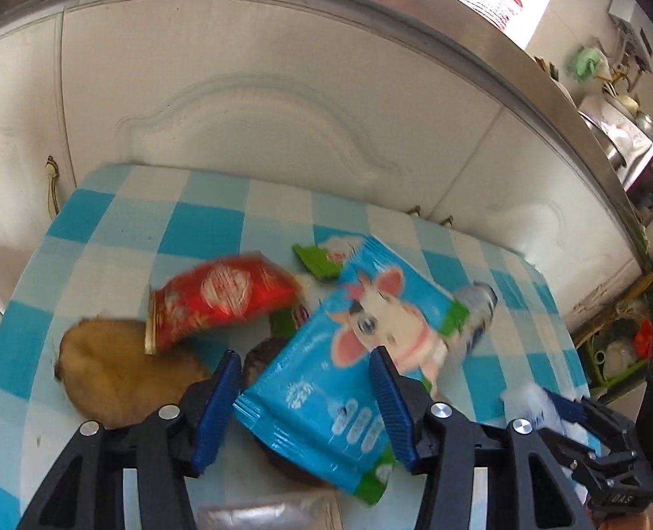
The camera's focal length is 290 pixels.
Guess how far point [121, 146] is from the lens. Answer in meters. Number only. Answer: 0.198
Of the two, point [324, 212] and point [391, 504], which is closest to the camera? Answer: point [391, 504]
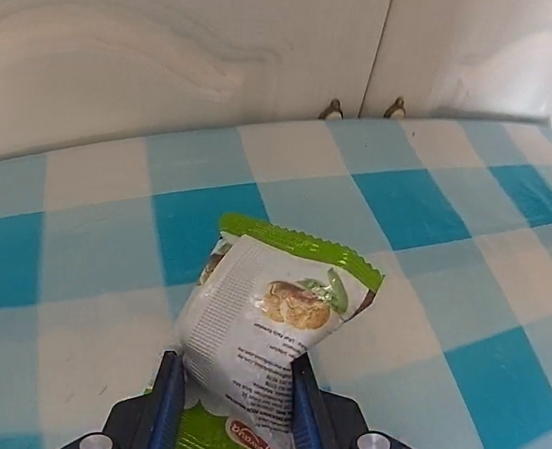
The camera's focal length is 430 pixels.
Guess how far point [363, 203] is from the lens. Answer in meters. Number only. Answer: 0.231
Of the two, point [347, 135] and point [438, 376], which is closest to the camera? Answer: point [438, 376]
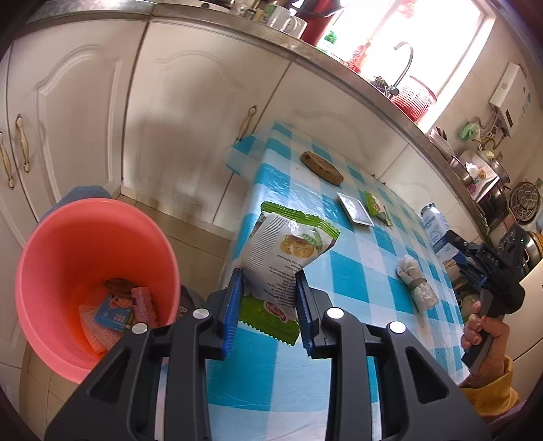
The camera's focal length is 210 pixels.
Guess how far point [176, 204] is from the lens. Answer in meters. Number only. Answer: 0.749
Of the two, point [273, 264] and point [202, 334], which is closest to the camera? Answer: point [202, 334]
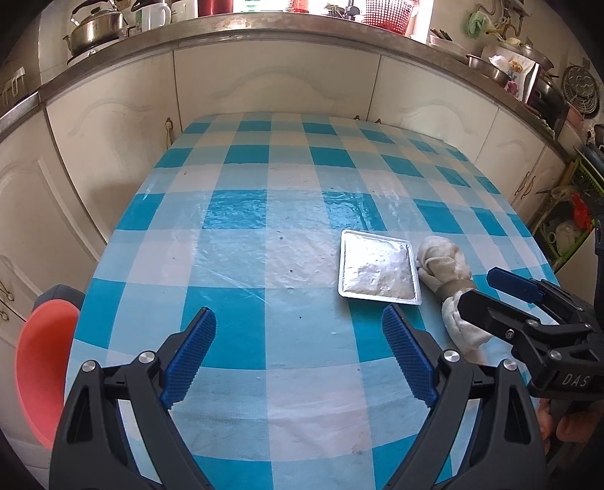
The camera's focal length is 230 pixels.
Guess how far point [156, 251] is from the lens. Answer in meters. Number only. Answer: 0.166
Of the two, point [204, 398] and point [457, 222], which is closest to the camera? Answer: point [204, 398]
